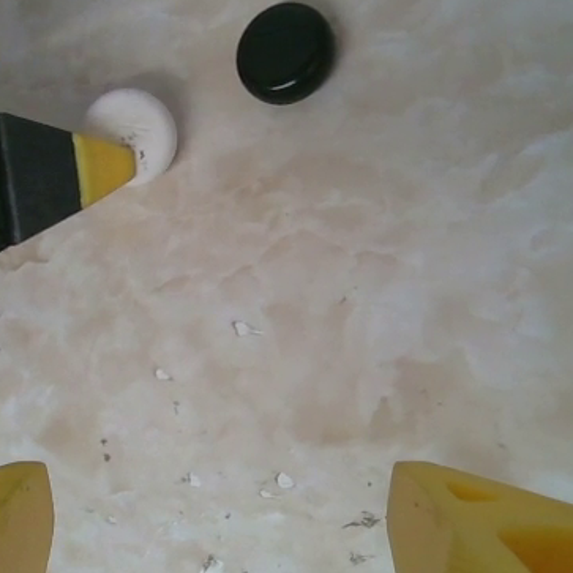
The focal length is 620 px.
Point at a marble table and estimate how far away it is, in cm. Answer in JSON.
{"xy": [532, 253], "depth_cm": 24.7}
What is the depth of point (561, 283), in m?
0.24
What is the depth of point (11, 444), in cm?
36.5
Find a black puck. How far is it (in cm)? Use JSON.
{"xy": [284, 51], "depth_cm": 29.2}
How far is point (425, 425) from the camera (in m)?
0.26
